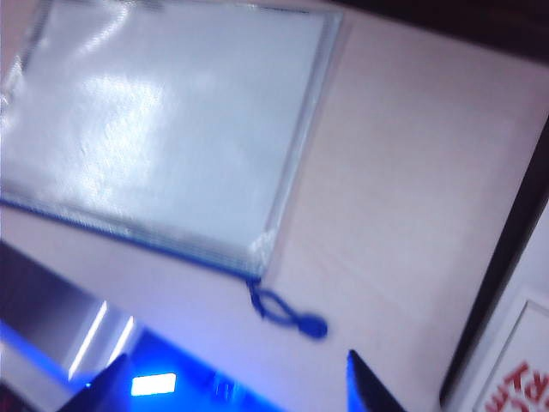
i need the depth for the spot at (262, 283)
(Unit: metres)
0.305 metres or so.
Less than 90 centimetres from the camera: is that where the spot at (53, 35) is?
yes
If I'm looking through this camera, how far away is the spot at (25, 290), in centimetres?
The depth is 35.0 centimetres.
